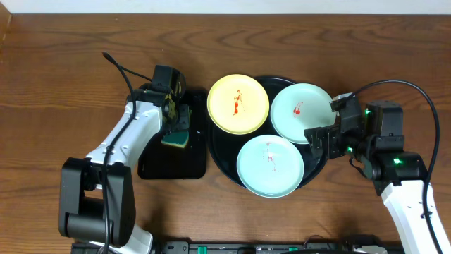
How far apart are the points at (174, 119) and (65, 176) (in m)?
0.34
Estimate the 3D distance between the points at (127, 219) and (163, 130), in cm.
35.2
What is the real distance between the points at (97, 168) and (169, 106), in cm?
21.8
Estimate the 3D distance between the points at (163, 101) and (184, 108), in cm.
19.1
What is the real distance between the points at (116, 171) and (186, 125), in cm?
36.4
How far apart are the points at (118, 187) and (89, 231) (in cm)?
8.0
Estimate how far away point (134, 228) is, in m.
0.60
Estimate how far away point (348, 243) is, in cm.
70.3
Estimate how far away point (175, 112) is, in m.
0.75
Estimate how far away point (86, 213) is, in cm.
45.9
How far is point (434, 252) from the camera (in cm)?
44.1
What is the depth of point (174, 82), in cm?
71.6
